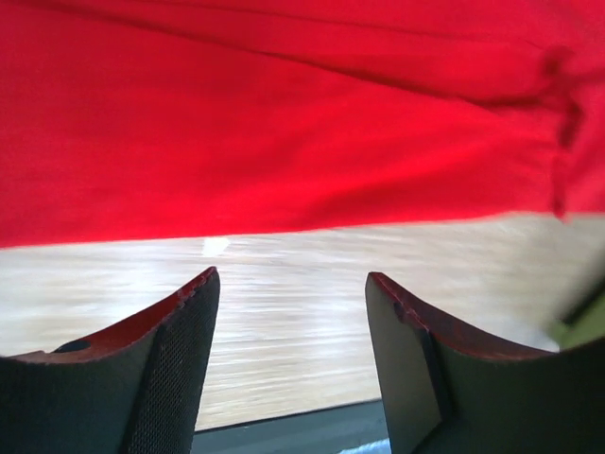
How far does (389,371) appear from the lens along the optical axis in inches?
4.42

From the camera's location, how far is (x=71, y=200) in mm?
181

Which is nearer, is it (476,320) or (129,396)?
(129,396)

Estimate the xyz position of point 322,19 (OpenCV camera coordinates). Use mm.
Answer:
(9, -99, 174)

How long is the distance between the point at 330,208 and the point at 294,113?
0.231 ft

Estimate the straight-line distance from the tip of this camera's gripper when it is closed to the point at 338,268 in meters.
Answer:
0.14

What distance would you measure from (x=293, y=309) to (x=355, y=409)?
230mm

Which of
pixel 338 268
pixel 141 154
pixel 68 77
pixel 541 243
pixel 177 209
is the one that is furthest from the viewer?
pixel 541 243

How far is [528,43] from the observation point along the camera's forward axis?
220mm

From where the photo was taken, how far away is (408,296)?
0.362 ft

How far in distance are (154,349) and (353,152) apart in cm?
17.3

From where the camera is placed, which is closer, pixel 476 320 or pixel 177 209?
pixel 177 209

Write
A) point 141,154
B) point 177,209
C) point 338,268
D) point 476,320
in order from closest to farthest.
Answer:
point 141,154, point 177,209, point 338,268, point 476,320

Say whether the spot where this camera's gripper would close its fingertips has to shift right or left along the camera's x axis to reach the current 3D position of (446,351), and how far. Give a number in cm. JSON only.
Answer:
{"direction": "right", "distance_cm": 3.1}

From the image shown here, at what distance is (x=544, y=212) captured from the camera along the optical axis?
329 mm

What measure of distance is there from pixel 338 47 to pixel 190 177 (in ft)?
0.33

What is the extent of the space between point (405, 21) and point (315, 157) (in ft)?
0.28

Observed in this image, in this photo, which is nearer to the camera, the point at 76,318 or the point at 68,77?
the point at 68,77

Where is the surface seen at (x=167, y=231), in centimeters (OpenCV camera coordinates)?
(-7.8, 0.1, 21.2)

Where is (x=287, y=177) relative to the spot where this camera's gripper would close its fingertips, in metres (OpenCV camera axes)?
(-0.006, -0.048, 0.069)

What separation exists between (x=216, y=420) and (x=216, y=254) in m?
0.21

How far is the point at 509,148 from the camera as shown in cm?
27.1

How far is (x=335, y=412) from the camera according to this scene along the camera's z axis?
0.44 meters

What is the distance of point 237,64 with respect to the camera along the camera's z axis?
0.17m

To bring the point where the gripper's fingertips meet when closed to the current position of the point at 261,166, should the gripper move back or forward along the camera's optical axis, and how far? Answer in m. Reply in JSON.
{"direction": "forward", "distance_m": 0.059}

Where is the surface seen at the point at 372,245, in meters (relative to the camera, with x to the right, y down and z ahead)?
(0.054, 0.013, 0.288)

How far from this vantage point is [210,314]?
0.432 ft
